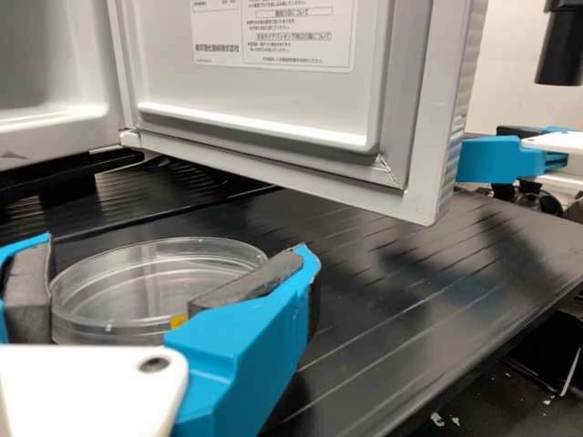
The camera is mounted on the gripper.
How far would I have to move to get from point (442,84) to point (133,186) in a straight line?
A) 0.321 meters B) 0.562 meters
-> A)
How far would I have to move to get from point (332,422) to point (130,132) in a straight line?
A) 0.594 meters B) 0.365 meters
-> B)
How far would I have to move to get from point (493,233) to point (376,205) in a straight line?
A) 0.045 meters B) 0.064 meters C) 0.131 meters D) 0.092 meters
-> C)
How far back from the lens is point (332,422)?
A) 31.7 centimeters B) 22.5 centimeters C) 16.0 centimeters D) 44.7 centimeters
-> C)
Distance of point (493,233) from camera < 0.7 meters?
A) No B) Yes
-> B)
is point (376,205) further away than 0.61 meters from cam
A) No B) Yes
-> A)
